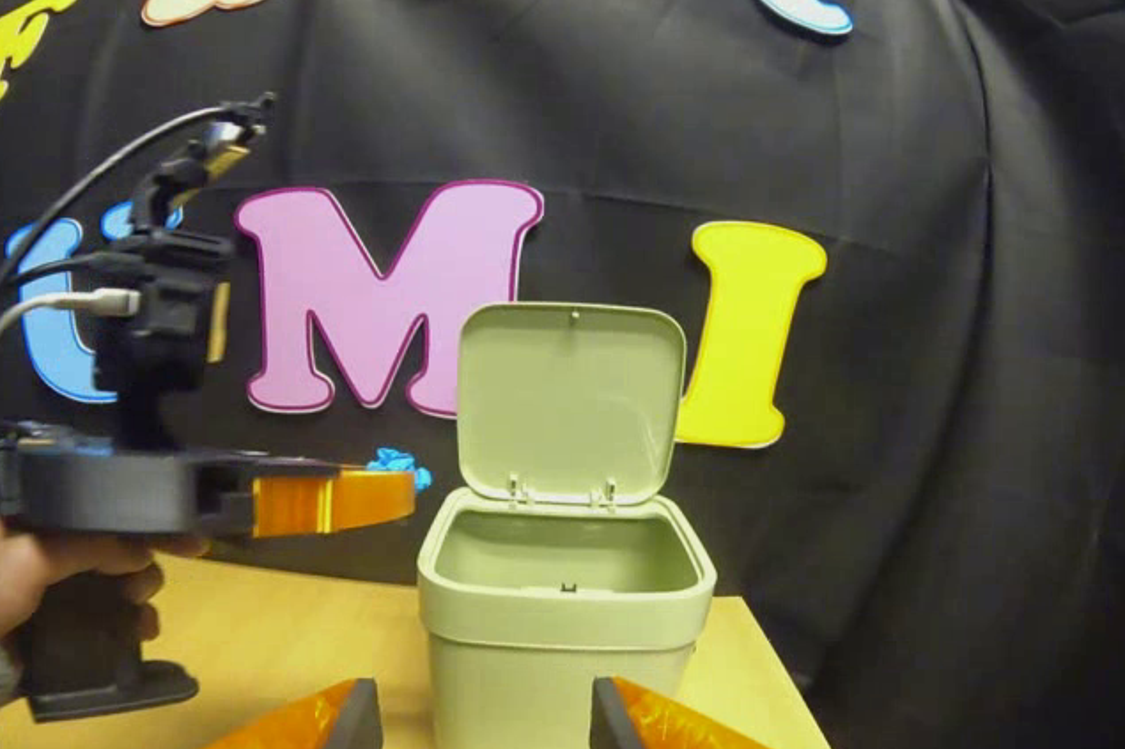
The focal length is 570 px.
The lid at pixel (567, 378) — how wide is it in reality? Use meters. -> 0.184 m, roughly.
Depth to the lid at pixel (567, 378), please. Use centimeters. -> It's roughly 46.4 cm from the lens.
